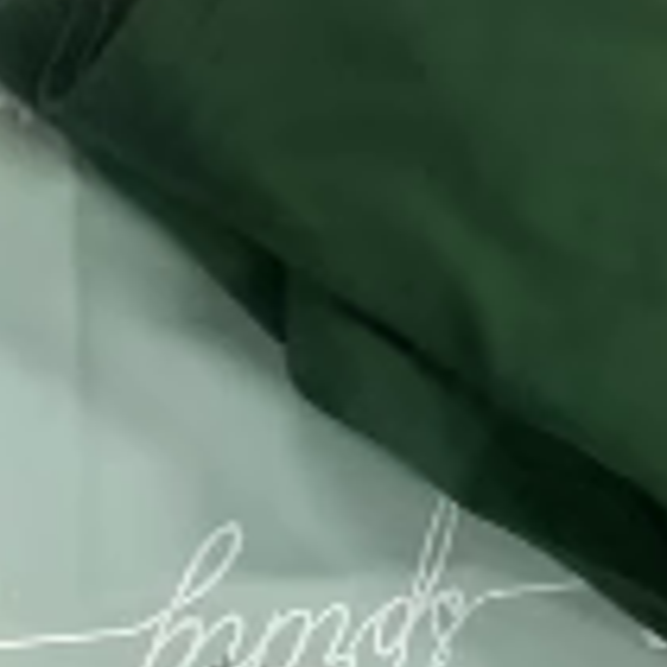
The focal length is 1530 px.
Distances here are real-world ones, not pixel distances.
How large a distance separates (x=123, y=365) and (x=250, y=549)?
0.175 ft

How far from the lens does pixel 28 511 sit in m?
0.32

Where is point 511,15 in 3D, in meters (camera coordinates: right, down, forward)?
(0.041, -0.074, 0.367)

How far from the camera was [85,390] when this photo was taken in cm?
33.1

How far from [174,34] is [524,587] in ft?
0.56

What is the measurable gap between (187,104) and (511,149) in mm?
79

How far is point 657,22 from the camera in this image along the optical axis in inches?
15.42

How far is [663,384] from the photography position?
0.38 metres

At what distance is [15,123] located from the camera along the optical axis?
326 mm

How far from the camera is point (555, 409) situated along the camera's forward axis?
367 mm

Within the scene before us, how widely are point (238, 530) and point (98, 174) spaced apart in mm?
86

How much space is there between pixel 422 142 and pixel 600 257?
0.05 m

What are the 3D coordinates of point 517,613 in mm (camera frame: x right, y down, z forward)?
(48, 73, 398)

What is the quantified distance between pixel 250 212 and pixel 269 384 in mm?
42

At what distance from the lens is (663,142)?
0.39m

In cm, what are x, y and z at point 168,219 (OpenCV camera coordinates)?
(-3.7, -2.5, 34.5)

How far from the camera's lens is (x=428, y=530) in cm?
38.2

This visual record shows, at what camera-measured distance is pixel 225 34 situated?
0.33m
